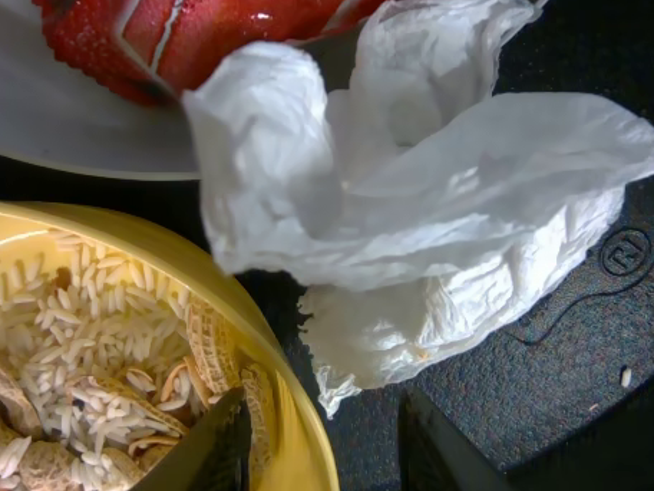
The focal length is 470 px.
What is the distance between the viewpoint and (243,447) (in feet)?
0.29

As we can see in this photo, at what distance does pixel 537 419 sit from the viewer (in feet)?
0.46

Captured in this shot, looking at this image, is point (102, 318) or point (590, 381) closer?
point (102, 318)

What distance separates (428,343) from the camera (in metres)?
0.09

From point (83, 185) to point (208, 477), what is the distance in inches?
3.04

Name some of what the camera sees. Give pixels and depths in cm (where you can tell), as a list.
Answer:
- red wrapper [198,22]: 8.4 cm
- crumpled white tissue [443,174]: 6.3 cm
- yellow bowl [297,417]

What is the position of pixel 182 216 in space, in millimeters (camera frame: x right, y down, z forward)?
(-35, -7, 114)

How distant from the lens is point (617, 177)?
0.06m

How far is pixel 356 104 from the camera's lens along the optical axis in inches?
2.92

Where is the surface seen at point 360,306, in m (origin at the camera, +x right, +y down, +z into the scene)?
(0.007, 0.013, 0.099)

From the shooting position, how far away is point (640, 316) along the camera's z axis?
0.434ft

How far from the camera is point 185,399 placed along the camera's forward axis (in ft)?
0.38

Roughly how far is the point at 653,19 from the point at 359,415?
0.413 ft

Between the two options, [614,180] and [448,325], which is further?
[448,325]

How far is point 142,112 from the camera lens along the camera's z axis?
0.328 feet

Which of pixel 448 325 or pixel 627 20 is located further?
pixel 627 20

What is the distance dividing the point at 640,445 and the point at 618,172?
119mm

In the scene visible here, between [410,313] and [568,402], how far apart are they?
8.3 cm
